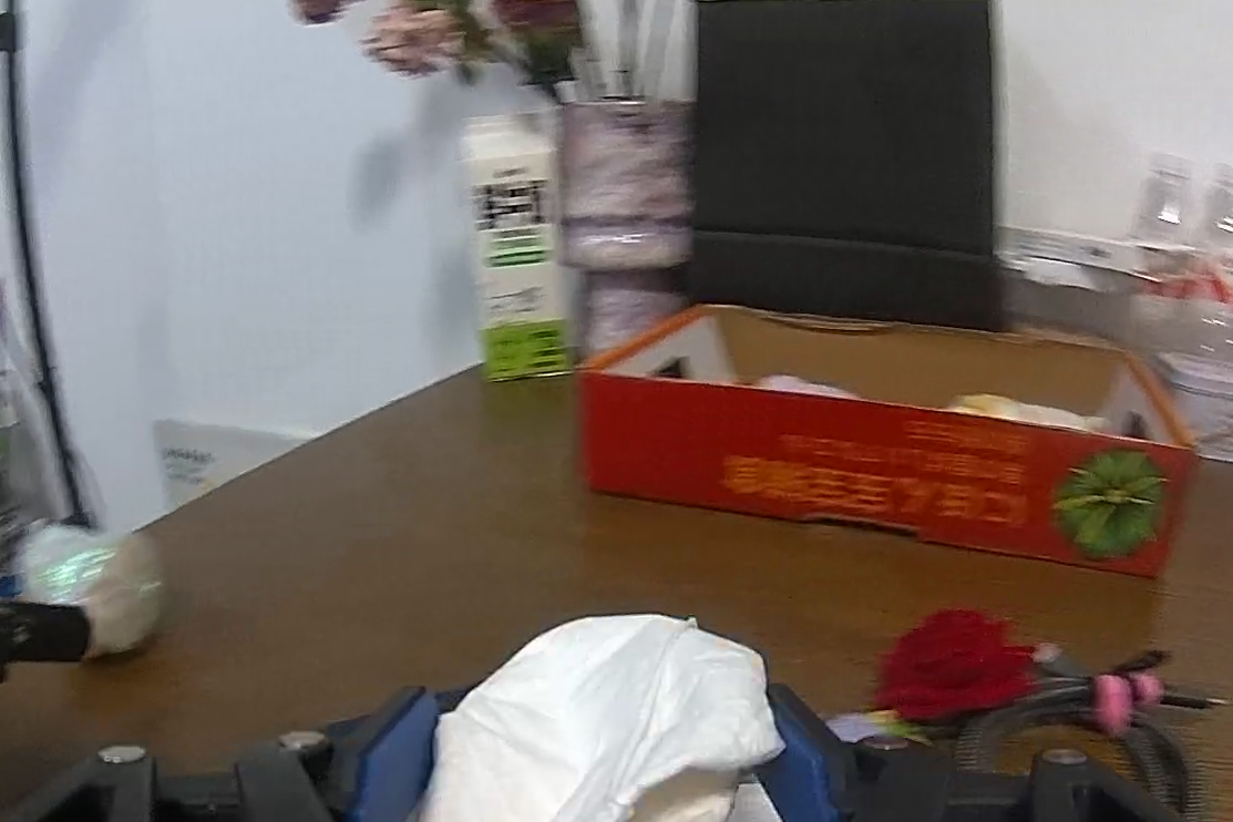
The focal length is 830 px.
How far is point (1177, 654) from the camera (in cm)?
28.6
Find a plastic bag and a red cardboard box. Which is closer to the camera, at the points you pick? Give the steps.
Plastic bag: at (589, 767), depth ≈ 11.1 cm
Red cardboard box: at (676, 417), depth ≈ 42.6 cm
Compare the depths: 11.1 < 42.6
Closer: plastic bag
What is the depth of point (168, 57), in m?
0.964
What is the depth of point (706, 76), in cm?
59.5
